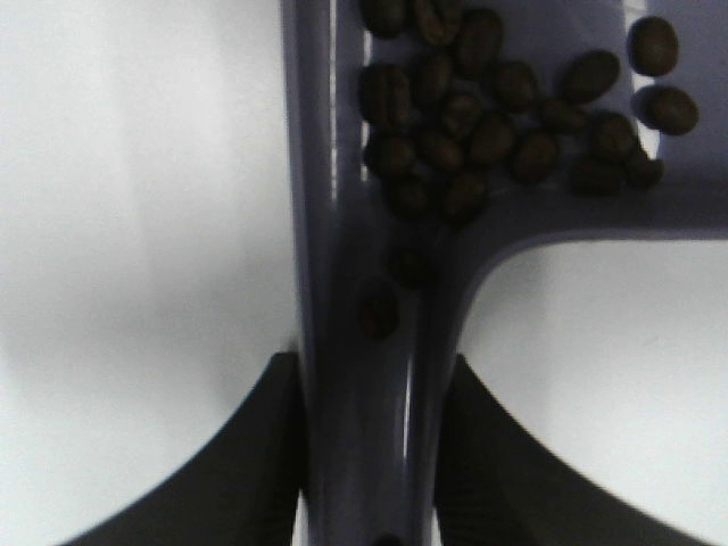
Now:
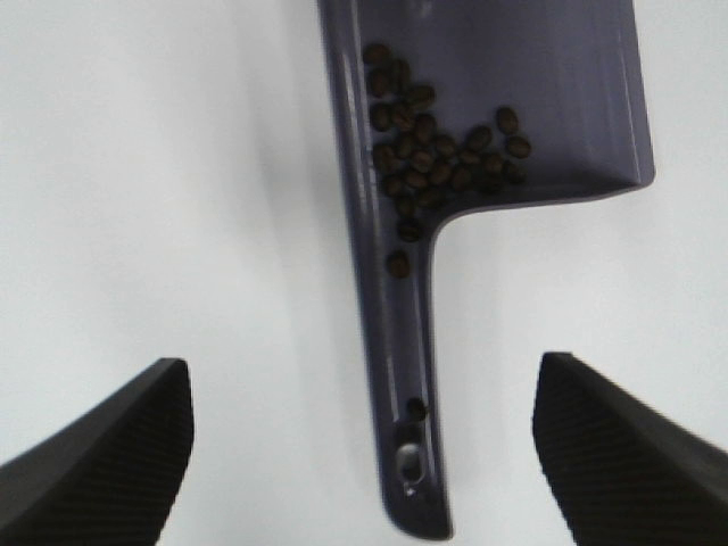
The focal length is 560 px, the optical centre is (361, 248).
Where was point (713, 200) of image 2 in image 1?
out of view
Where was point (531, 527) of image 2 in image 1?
out of view
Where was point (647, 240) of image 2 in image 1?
out of view
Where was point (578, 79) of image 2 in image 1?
out of view
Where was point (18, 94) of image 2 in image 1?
out of view
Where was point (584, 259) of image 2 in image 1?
out of view
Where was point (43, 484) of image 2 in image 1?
on the gripper
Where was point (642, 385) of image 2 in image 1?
out of view
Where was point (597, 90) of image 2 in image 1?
out of view
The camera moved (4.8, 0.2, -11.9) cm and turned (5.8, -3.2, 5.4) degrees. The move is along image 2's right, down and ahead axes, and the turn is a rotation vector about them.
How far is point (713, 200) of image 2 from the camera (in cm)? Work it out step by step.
Same point in image 1: out of view, so can't triangulate
Estimated depth ~ 23.7 cm
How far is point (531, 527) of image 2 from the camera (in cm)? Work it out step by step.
Same point in image 1: out of view, so can't triangulate
Estimated depth ~ 28.6 cm
